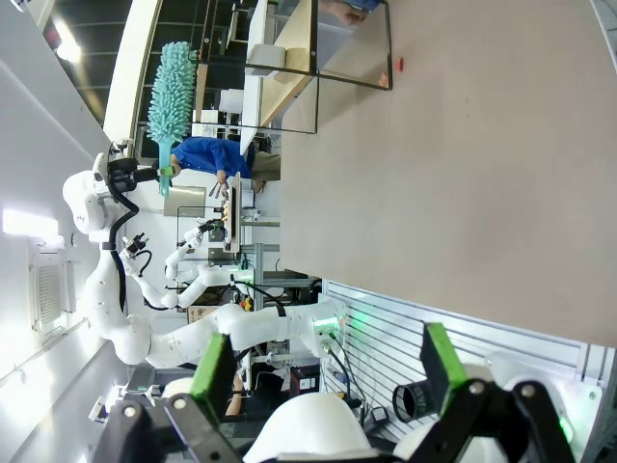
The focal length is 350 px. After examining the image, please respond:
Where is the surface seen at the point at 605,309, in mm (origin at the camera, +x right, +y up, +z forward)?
(274, -65, 231)

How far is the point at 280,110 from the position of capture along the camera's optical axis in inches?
29.56

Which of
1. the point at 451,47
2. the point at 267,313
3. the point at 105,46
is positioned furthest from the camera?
the point at 105,46

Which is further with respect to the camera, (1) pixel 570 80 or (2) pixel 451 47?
(2) pixel 451 47

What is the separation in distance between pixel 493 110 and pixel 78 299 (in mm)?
4117

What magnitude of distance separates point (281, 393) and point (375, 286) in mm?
2217

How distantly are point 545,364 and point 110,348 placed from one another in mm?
5309

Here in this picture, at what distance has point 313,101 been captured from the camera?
980mm

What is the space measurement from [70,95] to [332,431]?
12.040 ft

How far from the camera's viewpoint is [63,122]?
256.8 cm

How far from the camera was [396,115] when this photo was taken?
1.887ft

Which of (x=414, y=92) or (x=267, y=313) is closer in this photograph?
(x=414, y=92)

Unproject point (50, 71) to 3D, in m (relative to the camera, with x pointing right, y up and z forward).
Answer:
(-2.175, 1.400, 2.096)

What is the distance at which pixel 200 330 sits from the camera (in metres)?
1.018

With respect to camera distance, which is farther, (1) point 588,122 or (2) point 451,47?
(2) point 451,47

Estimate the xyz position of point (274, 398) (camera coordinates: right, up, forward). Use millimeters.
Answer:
(-267, -1227, 2461)

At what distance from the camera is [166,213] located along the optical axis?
5516 millimetres

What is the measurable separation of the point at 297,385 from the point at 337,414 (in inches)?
82.78

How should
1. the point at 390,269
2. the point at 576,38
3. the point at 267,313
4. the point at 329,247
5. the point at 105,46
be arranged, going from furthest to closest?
the point at 105,46, the point at 267,313, the point at 329,247, the point at 390,269, the point at 576,38

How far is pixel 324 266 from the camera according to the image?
0.898 meters

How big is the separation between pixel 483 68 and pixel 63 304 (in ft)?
12.047

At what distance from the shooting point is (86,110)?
313.6cm

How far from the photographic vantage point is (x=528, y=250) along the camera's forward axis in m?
0.327
